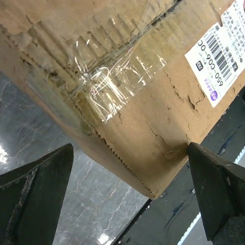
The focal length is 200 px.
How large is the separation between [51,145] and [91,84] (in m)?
0.199

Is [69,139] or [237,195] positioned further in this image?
[69,139]

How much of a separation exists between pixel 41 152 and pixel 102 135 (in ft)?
0.639

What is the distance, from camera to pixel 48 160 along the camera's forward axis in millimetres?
110

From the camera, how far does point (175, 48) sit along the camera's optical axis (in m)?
0.133

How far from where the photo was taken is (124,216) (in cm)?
34.0

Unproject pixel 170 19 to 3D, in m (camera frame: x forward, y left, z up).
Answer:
(0.131, -0.032, 0.069)

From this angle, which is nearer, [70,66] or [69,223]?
[70,66]

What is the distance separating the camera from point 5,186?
7.8cm

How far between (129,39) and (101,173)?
0.241 meters

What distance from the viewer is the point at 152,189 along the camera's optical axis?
133 millimetres

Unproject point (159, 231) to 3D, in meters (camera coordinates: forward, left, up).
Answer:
(0.371, -0.070, -0.207)

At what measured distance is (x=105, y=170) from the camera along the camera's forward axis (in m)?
0.320

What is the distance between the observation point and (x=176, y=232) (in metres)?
0.390

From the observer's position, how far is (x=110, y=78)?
11.4cm

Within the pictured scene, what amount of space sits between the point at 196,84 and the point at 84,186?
23.4 cm

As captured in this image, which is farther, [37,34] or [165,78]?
[165,78]
